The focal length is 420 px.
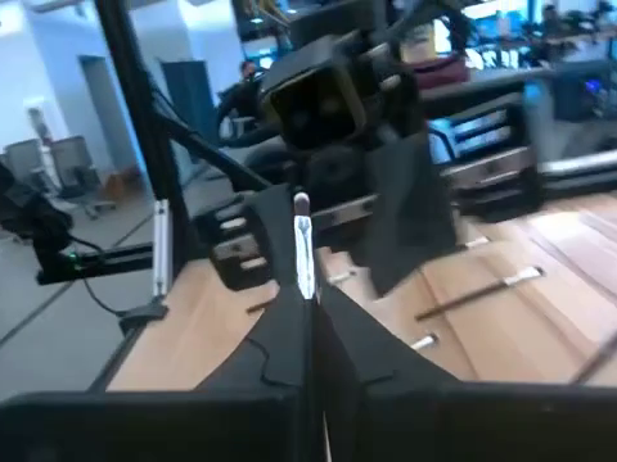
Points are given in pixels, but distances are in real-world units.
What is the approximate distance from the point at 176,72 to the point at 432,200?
16.386 feet

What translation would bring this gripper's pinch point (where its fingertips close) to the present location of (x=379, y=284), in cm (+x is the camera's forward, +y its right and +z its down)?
(5.7, 2.8, 0.2)

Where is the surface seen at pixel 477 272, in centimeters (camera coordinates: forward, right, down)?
(47.1, 18.2, 4.5)

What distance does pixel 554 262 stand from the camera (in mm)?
465

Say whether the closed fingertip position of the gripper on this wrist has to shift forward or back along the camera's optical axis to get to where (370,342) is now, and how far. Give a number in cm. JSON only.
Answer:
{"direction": "back", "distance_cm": 3.4}

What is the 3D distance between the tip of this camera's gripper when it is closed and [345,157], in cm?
14.1

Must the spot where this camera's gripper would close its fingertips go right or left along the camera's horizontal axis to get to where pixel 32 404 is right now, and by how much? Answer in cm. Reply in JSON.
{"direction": "left", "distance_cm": 2.2}

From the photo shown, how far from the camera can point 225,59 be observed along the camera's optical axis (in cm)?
470.5

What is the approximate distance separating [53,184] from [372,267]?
4693 millimetres

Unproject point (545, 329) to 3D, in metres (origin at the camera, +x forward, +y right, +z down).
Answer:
(0.369, 0.198, 0.083)

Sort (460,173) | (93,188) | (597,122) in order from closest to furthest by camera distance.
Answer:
(460,173), (597,122), (93,188)

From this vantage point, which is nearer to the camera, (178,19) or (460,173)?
(460,173)

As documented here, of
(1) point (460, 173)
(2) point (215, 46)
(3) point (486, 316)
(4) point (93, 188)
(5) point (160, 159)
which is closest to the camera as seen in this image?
(1) point (460, 173)

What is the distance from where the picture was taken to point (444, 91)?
90.9 centimetres

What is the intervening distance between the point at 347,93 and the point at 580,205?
19.65 inches

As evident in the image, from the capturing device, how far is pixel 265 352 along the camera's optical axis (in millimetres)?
68

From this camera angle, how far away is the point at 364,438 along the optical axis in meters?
0.063

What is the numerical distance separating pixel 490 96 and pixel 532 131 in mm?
798

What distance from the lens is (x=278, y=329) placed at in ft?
0.256

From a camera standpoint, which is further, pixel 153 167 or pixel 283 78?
pixel 153 167

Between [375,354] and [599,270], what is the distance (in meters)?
0.459

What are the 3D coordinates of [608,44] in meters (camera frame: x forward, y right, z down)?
(3.933, 2.622, -1.644)

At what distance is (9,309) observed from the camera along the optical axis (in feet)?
8.512

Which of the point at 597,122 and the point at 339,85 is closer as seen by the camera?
the point at 339,85

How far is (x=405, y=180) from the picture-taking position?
19.7 cm

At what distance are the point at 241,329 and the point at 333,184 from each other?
10.39 inches

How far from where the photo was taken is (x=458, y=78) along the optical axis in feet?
3.140
